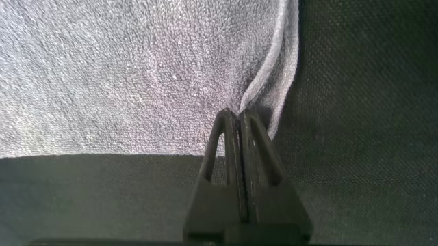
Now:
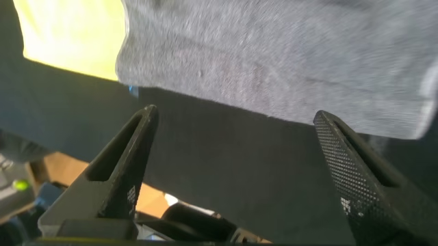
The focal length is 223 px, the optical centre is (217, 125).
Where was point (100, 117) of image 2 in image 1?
out of view
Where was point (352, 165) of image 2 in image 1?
on the gripper
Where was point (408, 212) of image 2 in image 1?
on the gripper
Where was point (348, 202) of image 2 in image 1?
on the gripper
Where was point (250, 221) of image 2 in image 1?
out of view
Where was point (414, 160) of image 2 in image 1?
[283, 152]
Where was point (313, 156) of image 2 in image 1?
[171, 177]
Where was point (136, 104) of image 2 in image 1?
out of view
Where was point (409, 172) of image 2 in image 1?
[284, 168]
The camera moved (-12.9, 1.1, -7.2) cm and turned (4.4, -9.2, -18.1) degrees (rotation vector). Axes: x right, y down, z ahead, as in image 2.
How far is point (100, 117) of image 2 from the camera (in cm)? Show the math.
In image 1: out of view, so can't triangulate
Depth by eye ≈ 40.2 cm
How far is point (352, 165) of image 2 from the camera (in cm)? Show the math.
In image 1: it moves with the camera, so can't triangulate
Depth by eye ≈ 9.2 cm
